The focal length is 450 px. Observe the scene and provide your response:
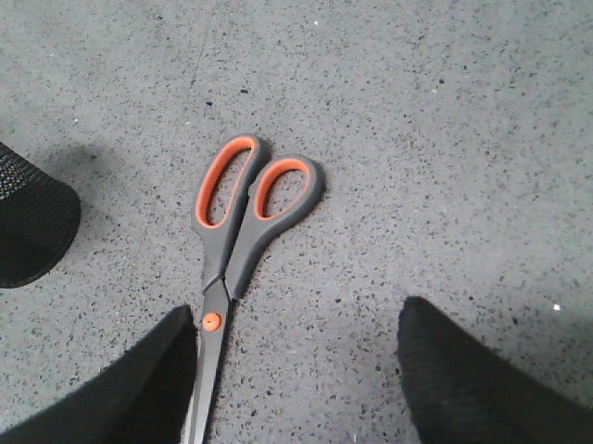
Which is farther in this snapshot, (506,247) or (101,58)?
(101,58)

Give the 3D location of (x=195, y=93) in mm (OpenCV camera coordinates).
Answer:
(-79, -90, 344)

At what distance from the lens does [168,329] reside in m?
0.098

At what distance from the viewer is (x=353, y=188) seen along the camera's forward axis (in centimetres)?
26.9

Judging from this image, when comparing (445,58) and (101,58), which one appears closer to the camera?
(445,58)

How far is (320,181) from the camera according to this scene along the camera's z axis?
271 mm

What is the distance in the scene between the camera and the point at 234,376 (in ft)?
0.778

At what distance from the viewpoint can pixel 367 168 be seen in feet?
0.895

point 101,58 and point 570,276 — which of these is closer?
point 570,276

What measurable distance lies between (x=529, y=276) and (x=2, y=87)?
1.472 feet

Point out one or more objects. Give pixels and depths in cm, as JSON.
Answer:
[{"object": "scissors", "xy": [236, 251], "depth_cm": 25.9}]

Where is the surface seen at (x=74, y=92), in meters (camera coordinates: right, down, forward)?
(-0.188, -0.100, 0.382)

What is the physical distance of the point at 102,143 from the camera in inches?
13.58

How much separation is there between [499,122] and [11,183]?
0.961 ft

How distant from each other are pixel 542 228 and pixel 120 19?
0.385 m

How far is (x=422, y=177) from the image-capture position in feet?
0.854

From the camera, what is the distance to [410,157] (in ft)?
0.880

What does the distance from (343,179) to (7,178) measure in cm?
20.3
